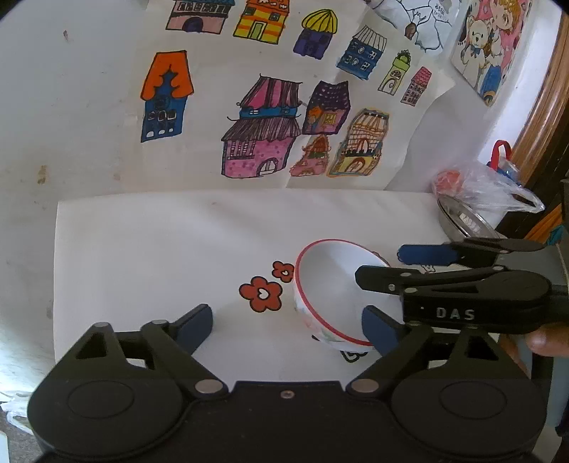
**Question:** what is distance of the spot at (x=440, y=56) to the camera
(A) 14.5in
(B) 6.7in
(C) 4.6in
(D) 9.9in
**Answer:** (D)

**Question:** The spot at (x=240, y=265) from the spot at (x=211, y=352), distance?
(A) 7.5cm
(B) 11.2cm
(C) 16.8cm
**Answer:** (A)

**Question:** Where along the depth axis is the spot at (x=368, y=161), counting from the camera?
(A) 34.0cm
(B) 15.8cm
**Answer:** (A)

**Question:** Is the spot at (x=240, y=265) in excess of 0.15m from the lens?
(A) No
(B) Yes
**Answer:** (B)

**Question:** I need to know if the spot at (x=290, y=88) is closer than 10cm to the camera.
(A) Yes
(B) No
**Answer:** (B)

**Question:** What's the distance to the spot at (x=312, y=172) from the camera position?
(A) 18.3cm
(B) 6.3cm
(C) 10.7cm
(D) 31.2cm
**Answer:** (D)

